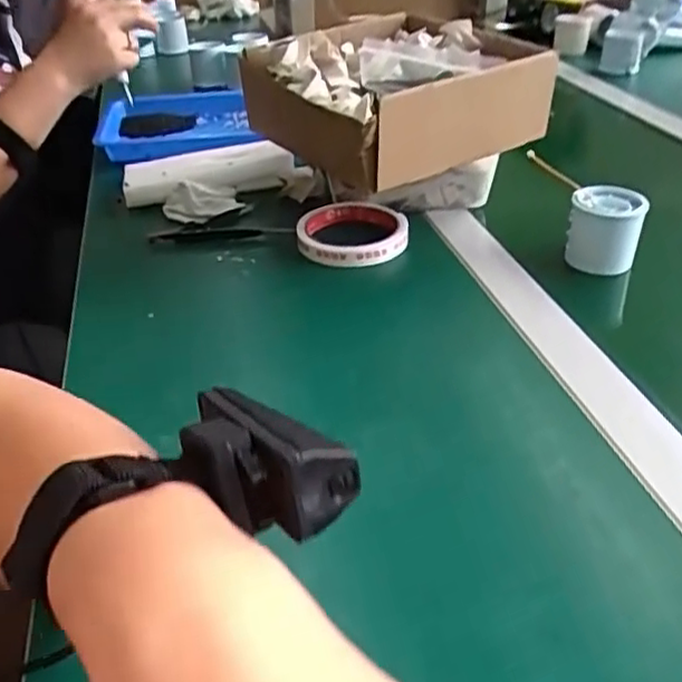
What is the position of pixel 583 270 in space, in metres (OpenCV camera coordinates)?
(0.193, -0.056, 0.568)

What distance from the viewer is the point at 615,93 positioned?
3.476 ft

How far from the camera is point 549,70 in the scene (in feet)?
1.813

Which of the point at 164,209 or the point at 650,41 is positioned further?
the point at 650,41

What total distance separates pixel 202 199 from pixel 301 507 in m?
0.471

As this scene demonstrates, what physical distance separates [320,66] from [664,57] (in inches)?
33.08

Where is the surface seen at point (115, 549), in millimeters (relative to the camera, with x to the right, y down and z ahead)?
(-61, 57, 194)

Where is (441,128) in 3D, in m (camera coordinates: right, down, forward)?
(0.073, -0.155, 0.520)

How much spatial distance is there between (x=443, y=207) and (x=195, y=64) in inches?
25.41

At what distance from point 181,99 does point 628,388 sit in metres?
0.622

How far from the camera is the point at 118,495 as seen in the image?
8.41 inches

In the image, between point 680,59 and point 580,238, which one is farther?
point 680,59

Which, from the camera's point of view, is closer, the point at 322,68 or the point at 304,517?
the point at 304,517

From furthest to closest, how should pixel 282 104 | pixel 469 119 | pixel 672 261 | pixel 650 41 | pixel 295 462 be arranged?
pixel 672 261, pixel 650 41, pixel 282 104, pixel 469 119, pixel 295 462

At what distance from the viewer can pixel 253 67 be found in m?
0.615

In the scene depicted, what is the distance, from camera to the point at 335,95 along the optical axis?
1.821 ft

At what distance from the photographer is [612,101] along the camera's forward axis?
106.1 cm

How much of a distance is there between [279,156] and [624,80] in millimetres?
639

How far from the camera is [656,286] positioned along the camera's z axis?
1513 mm

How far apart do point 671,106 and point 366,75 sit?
0.864 meters

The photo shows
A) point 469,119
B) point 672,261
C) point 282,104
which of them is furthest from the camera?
point 672,261

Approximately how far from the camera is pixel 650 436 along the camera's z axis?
58.5 cm

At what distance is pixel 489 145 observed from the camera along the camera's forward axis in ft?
1.844
